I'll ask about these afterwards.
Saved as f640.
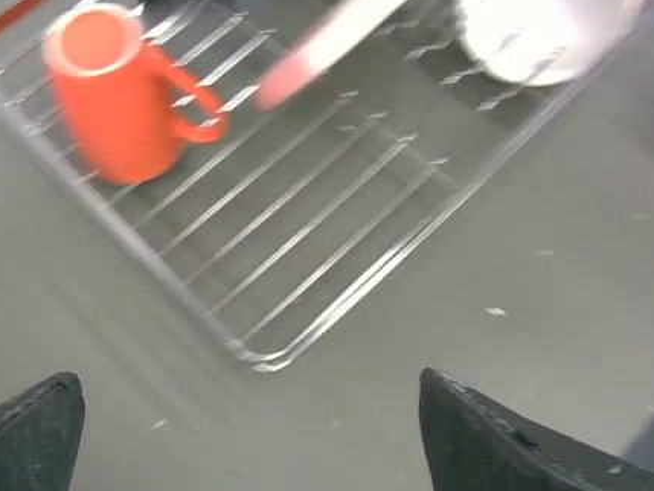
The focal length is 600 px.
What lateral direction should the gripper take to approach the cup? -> left
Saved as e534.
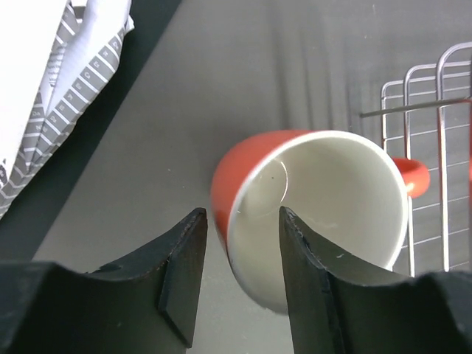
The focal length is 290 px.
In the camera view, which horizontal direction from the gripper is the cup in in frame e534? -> right
